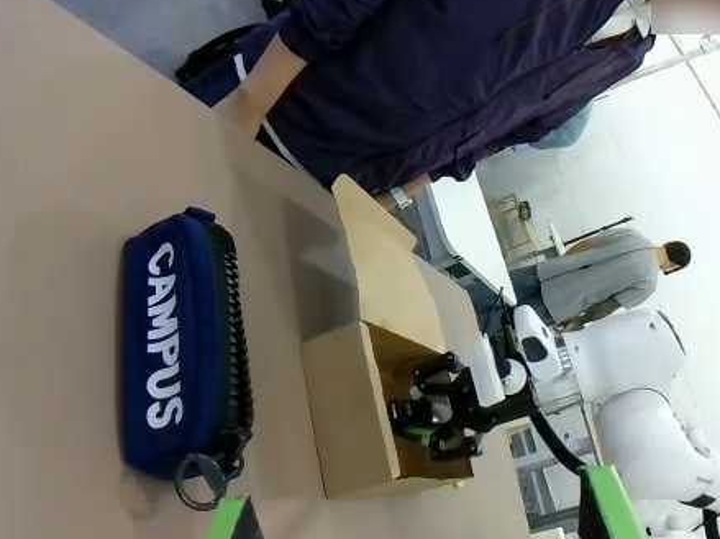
the point at (394, 64) camera distance ... 30.5 inches
nearer item, the point at (122, 248) vs the point at (401, 344) ... The point at (122, 248)
3D dist the point at (401, 344) to the point at (394, 64) ... 14.8 inches
line length the point at (127, 443) to the point at (202, 163) ... 13.5 inches
estimated 3D distance, the point at (538, 166) to the point at (18, 133) ... 201.0 inches
